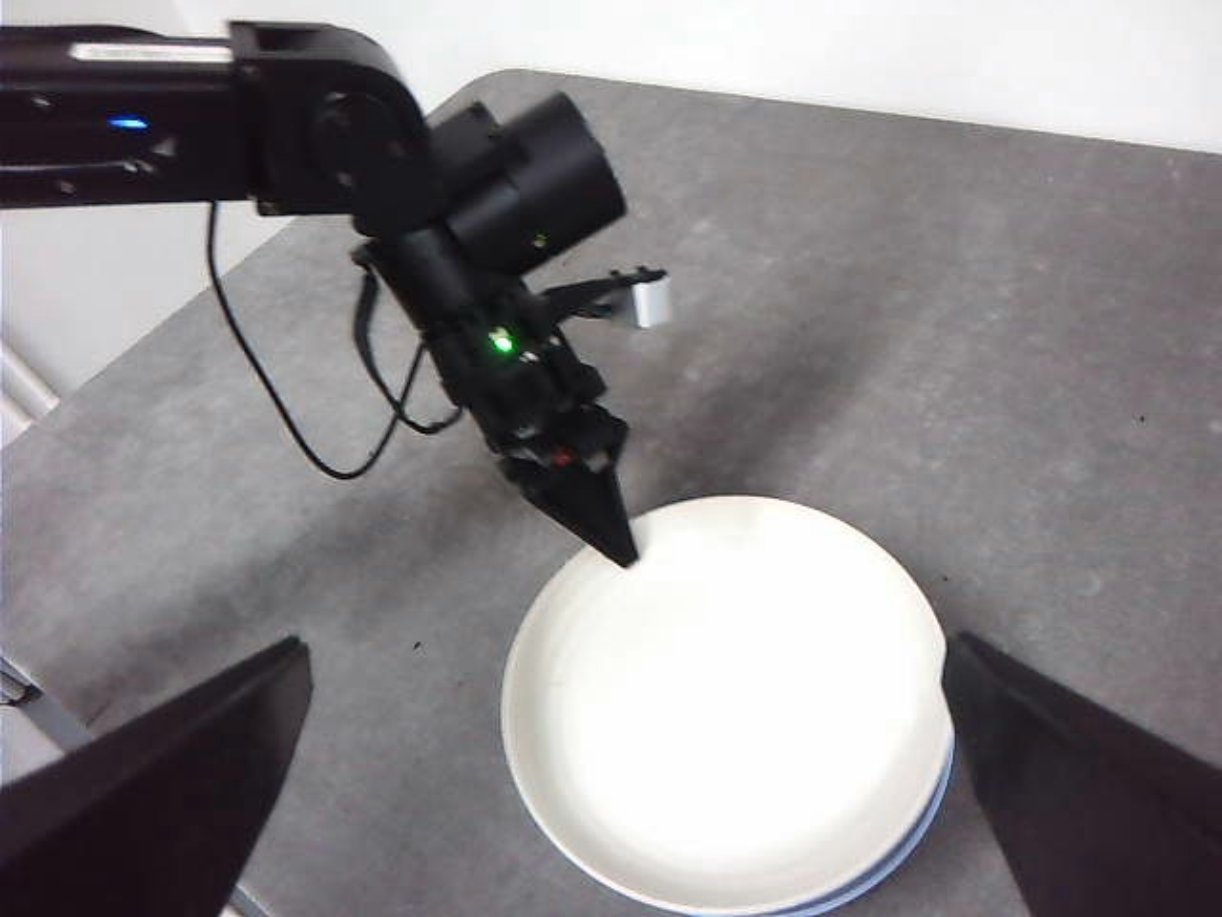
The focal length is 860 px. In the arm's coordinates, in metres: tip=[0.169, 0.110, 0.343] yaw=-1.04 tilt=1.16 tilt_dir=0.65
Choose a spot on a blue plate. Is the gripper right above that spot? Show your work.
Blue plate: pixel (898, 862)
Spot straight below the gripper: below the image
Error right in the image ≈ 0.044 m
Error up in the image ≈ 0.067 m
Image right, in the arm's axes = (cos(yaw), sin(yaw)) = (cos(-1.04), sin(-1.04)) = (0.506, -0.862)
Image up, in the arm's axes = (-sin(yaw), cos(yaw)) = (0.862, 0.506)
Move = error right × image right + error up × image up = 0.044 × (0.506, -0.862) + 0.067 × (0.862, 0.506) = (0.080, -0.004) m
New position = tip + move = (0.169, 0.110) + (0.080, -0.004) = (0.249, 0.106) m
Distance to move = √(0.080² + (-0.004)²) = 0.080 m
Lined up (within 0.02 m)? 0.080 ≥ 0.02, so no
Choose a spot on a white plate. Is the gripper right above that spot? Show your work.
White plate: pixel (737, 698)
Spot straight below the gripper: below the image
Error right in the image ≈ -0.016 m
Error up in the image ≈ 0.151 m
Image right, in the arm's axes = (cos(yaw), sin(yaw)) = (cos(-1.04), sin(-1.04)) = (0.506, -0.862)
Image up, in the arm's axes = (-sin(yaw), cos(yaw)) = (0.862, 0.506)
Move = error right × image right + error up × image up = -0.016 × (0.506, -0.862) + 0.151 × (0.862, 0.506) = (0.122, 0.090) m
New position = tip + move = (0.169, 0.110) + (0.122, 0.090) = (0.291, 0.200) m
Distance to move = √(0.122² + 0.090²) = 0.152 m
Lined up (within 0.02 m)? 0.152 ≥ 0.02, so no
